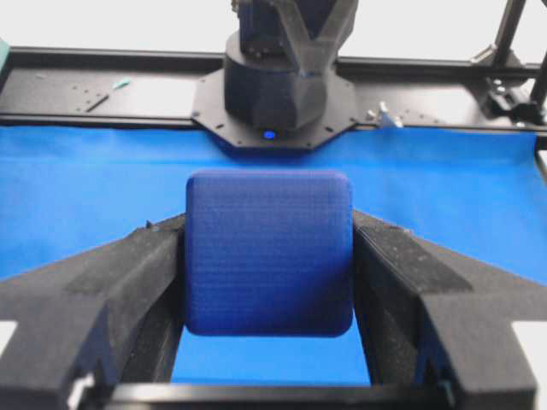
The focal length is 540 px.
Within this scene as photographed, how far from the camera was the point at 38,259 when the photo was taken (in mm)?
523

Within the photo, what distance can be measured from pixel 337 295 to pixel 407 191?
1.559ft

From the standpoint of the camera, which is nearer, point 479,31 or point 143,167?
point 143,167

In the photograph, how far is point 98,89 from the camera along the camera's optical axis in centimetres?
75.0

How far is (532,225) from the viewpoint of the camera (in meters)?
0.57

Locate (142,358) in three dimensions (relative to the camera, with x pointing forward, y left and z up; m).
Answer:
(0.126, 0.028, -0.036)

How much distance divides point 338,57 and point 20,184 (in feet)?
1.52

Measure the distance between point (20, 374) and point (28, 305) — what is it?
0.44 inches

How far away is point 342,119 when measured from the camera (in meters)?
0.66

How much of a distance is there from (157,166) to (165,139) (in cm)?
4.3

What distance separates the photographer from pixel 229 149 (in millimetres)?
639

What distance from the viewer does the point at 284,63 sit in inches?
23.72

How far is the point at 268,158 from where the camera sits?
63.1 cm

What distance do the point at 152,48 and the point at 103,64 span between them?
0.08 m

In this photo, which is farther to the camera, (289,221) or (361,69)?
(361,69)

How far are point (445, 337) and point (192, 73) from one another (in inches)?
29.25

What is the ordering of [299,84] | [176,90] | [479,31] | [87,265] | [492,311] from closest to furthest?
[492,311] → [87,265] → [299,84] → [176,90] → [479,31]

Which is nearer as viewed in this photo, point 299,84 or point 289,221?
point 289,221

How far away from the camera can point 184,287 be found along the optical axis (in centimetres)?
14.8

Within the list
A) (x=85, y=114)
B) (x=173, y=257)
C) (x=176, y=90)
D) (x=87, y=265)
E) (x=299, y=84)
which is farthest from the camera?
(x=176, y=90)

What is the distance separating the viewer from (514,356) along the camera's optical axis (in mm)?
85

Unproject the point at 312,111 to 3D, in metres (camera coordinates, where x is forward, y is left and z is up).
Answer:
(0.644, -0.057, 0.106)

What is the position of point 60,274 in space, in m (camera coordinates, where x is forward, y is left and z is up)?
(0.104, 0.039, -0.014)
